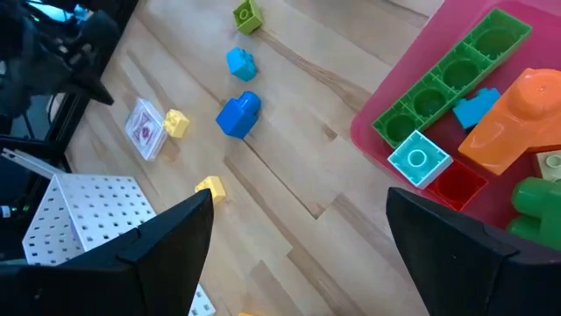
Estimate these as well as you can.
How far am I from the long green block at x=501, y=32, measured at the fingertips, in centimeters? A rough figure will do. 22 centimeters
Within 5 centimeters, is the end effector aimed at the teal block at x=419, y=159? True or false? false
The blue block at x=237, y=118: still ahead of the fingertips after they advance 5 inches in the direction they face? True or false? true
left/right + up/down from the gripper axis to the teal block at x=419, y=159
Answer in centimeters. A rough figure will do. right by 10 centimeters / down by 2 centimeters
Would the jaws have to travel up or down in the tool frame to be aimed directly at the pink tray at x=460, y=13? up
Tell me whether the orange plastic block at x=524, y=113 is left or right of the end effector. right
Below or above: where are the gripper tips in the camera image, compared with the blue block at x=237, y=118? below
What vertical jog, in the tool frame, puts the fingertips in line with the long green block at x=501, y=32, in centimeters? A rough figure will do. up by 7 centimeters
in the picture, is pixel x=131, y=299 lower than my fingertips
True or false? true
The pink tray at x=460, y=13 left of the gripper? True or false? false
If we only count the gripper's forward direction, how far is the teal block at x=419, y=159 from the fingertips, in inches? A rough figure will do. 4 inches
